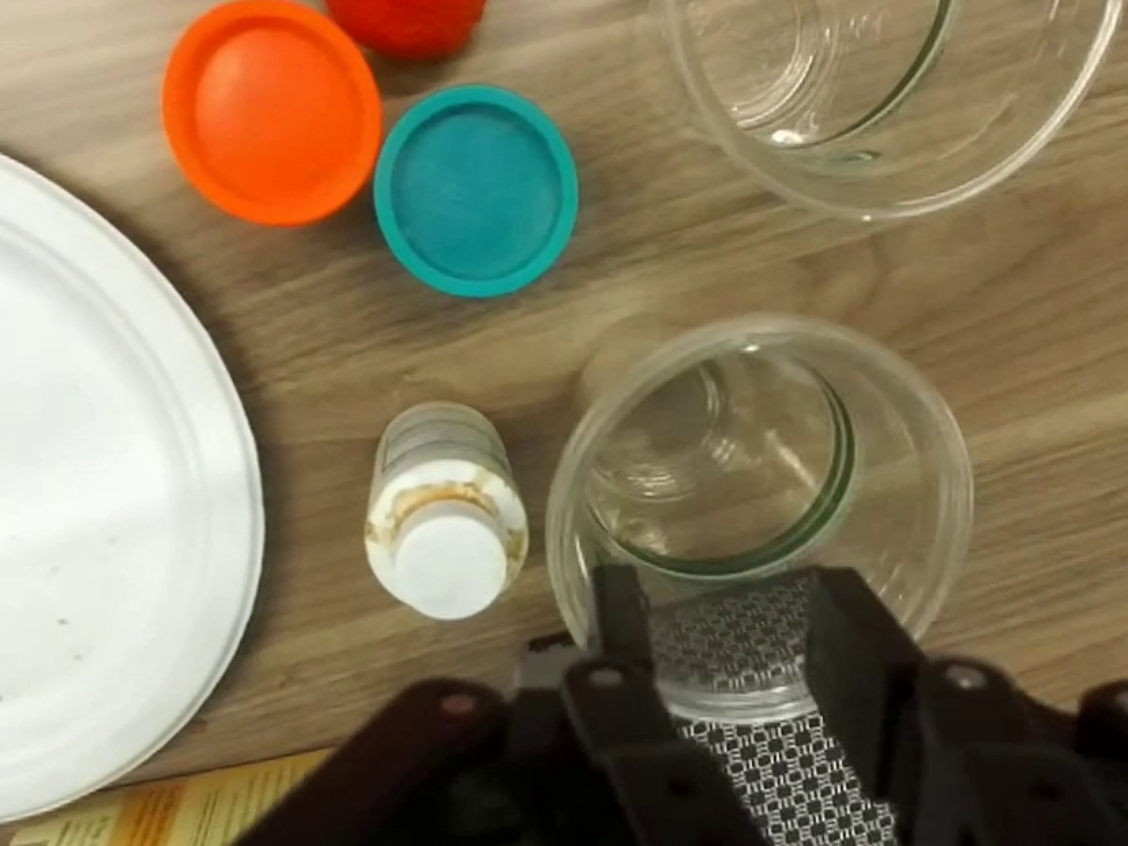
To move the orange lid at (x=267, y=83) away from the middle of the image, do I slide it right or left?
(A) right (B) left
B
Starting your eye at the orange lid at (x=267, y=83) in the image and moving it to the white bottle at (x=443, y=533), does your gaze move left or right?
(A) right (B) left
A
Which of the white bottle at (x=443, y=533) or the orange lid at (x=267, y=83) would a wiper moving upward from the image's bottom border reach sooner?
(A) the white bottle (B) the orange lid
A
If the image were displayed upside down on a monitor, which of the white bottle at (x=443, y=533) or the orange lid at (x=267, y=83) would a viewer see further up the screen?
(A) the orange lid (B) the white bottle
B
